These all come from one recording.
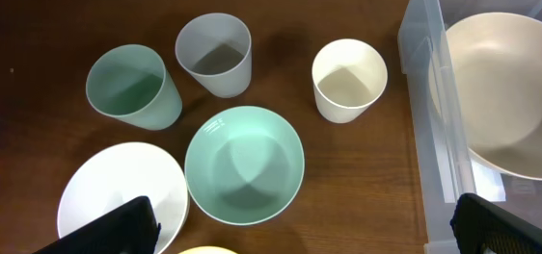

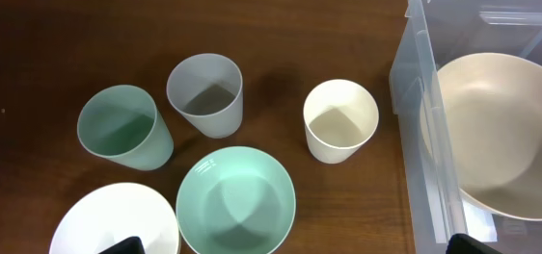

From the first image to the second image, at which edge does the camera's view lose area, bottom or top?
Bottom
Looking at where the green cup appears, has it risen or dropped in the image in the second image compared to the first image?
Dropped
